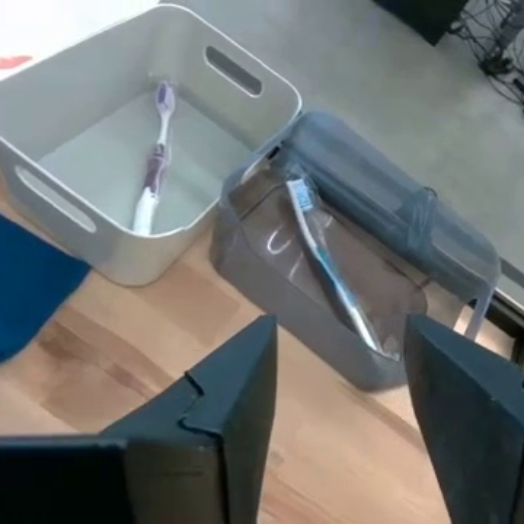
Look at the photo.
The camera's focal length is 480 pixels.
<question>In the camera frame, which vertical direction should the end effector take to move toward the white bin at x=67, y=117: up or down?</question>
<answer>Up.</answer>
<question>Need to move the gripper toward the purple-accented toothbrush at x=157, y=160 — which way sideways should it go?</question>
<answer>Left.</answer>
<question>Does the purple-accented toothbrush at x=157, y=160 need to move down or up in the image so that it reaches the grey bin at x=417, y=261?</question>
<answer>Down.</answer>
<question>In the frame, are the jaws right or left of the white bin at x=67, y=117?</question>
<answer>Right.</answer>
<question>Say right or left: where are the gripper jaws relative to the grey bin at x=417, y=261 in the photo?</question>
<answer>Left.</answer>
